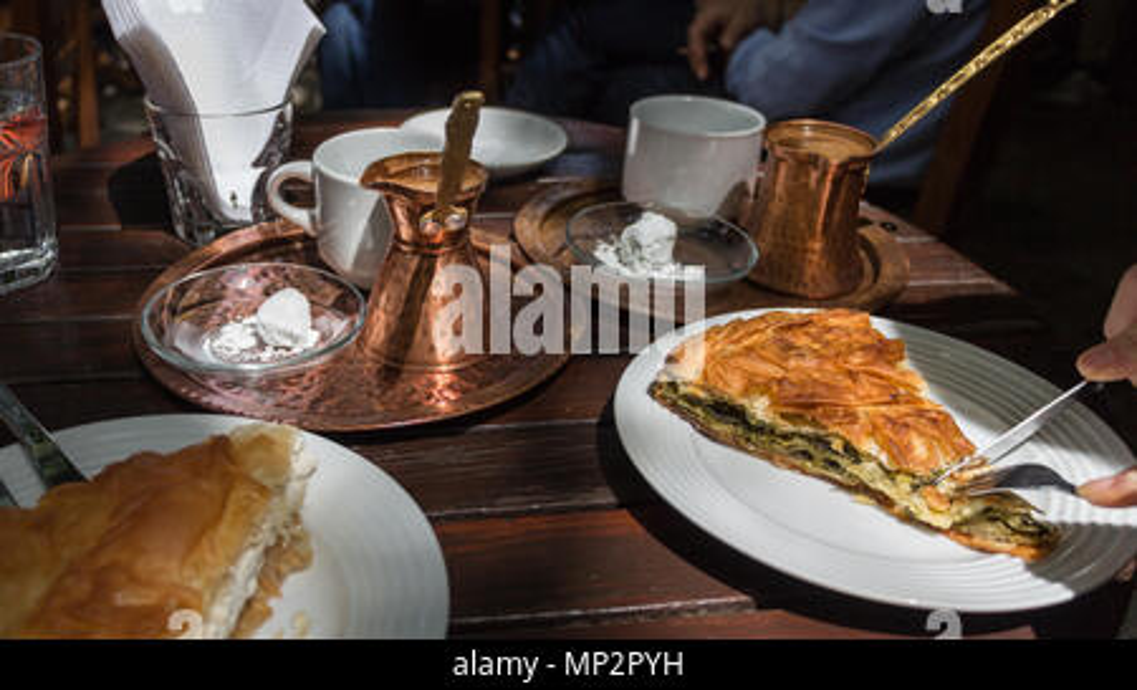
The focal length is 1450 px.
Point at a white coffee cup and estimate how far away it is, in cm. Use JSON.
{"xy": [344, 200], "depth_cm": 77.6}
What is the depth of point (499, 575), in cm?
63.1
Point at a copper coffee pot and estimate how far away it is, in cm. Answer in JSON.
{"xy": [430, 256], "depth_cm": 73.2}
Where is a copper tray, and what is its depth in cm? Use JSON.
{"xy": [342, 375], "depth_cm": 73.8}
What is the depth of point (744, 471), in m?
0.695
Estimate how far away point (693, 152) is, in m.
0.897
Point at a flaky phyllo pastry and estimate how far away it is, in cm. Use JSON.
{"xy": [842, 420], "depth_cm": 71.6}
